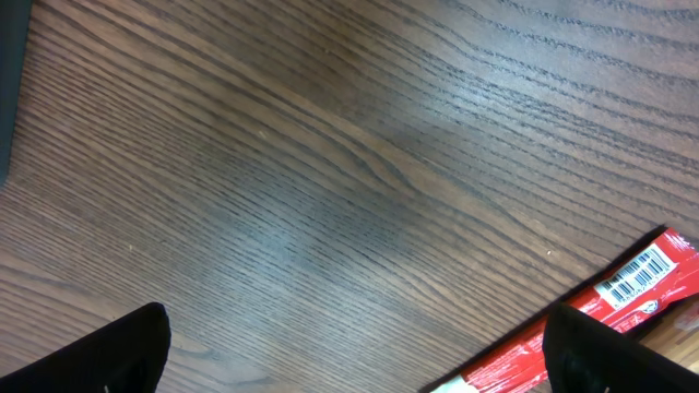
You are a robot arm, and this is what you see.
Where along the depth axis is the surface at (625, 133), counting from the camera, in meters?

0.150m

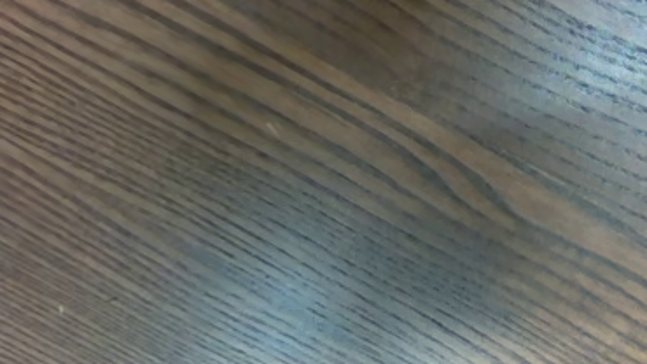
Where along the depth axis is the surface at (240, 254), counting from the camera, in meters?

0.184m

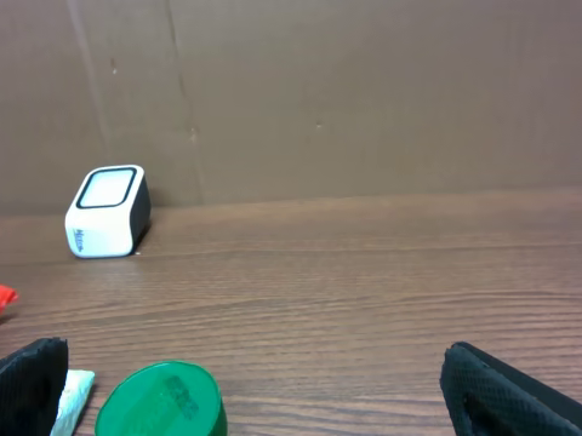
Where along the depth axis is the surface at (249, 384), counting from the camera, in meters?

0.311m

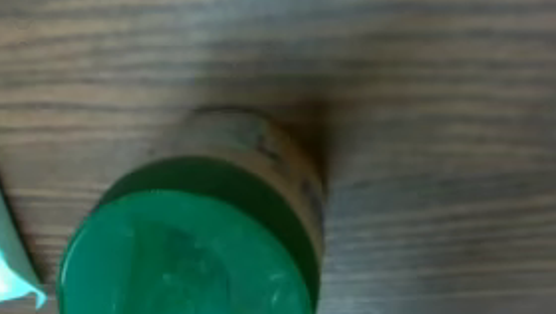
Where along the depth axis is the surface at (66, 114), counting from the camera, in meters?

0.233m

